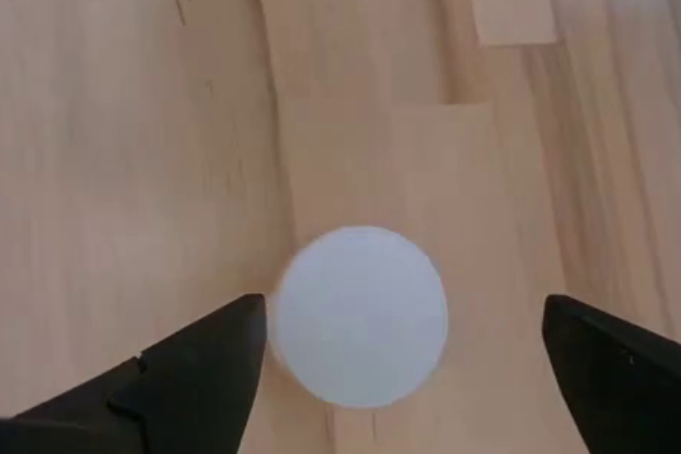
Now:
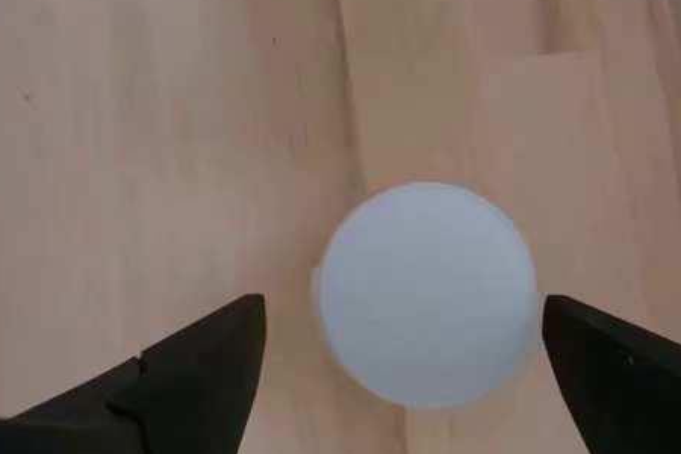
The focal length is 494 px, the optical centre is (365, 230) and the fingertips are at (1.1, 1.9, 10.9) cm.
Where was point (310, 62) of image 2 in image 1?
[245, 111]
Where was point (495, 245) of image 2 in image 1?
[413, 278]
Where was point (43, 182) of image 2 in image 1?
out of view
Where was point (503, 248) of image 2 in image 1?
[419, 280]
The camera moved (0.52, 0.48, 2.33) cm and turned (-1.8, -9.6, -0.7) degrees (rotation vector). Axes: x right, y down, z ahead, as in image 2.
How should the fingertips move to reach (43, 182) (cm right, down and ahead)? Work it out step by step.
Same point in image 1: out of view, so can't triangulate
Estimated depth: about 15.4 cm
Right of the camera: about -10.2 cm
Down from the camera: about -1.5 cm
From the fingertips = (right, down, depth) - fingertips = (-10.2, -1.5, 15.4) - (1.1, 1.9, 10.9) = (-11.3, -3.4, 4.5) cm
Between the fingers? no
